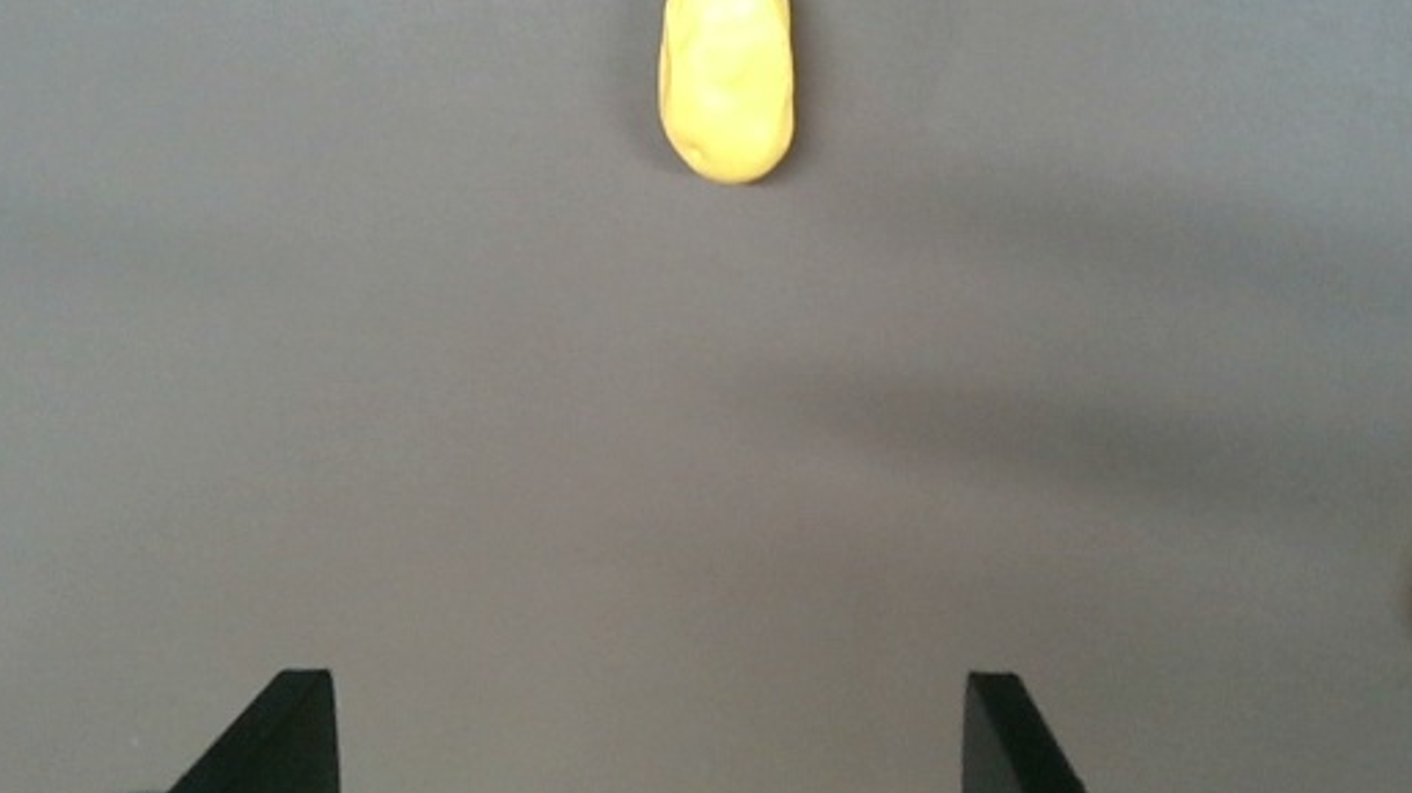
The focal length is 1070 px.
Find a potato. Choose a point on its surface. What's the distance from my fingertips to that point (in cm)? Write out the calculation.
Where the fingertips would meet: at (651, 742), depth ≈ 16.4 cm
Potato: at (733, 70), depth ≈ 41.1 cm
Ahead = object depth - fingertip depth = 41.1 - 16.4 = 24.7 cm
Right of the fingertips ≈ 1.6 cm
Down from the fingertips ≈ -16.6 cm
Straight-line distance = sqrt(ahead^2 + right^2 + down^2) = sqrt(24.7^2 + 1.6^2 + (-16.6)^2) = 29.8 cm
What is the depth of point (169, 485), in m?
0.55
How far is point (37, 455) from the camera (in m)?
0.55
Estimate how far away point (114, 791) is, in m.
0.61
